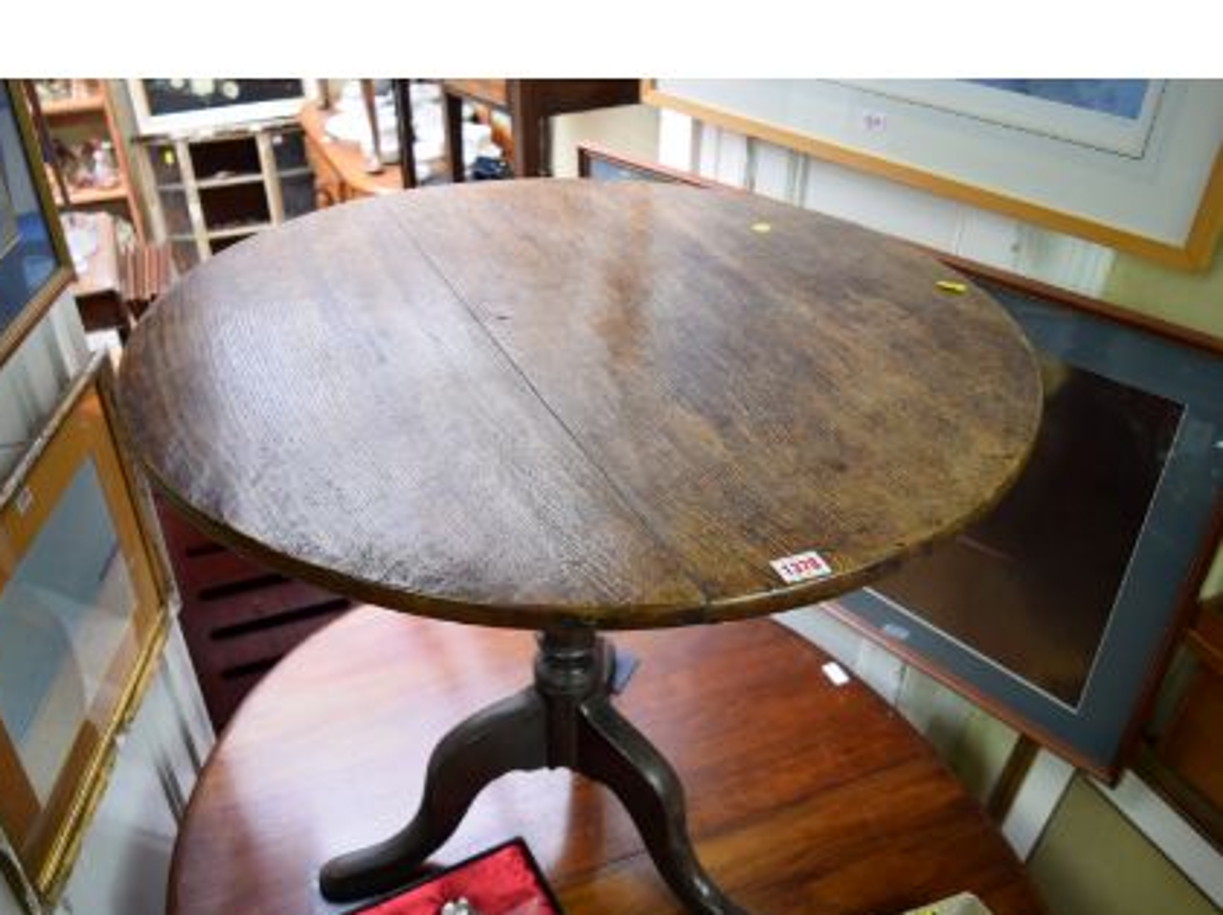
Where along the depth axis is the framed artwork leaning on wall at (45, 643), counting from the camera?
approximately 129.3 centimeters
